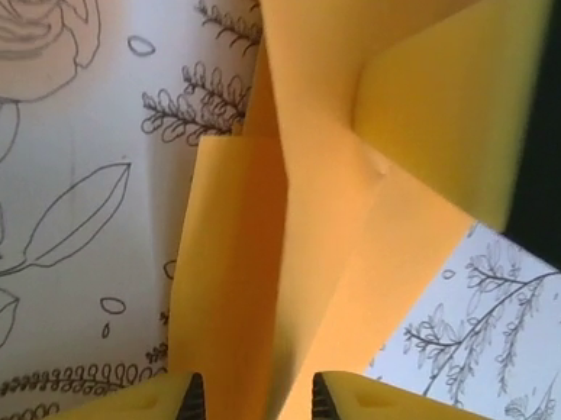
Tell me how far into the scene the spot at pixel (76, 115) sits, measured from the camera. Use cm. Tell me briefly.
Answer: 8cm.
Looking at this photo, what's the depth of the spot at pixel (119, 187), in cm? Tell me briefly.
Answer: Maybe 9cm.
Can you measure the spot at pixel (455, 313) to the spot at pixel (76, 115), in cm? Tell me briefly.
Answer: Just about 12cm.
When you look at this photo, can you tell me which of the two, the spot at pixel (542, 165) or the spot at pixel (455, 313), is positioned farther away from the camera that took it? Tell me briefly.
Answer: The spot at pixel (455, 313), I'd say.
